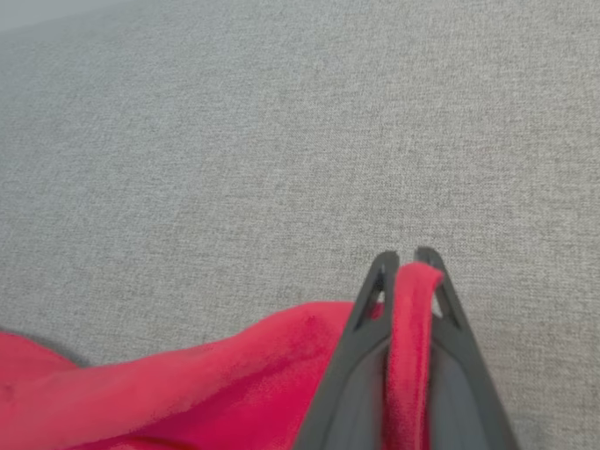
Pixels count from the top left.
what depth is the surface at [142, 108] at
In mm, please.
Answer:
286mm.
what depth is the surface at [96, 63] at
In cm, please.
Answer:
34.7cm.
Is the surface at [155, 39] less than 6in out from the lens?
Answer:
No.
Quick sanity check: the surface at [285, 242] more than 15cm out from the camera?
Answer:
Yes.
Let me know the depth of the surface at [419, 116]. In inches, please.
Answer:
7.7in.
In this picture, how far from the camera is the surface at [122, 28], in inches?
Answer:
14.5in.
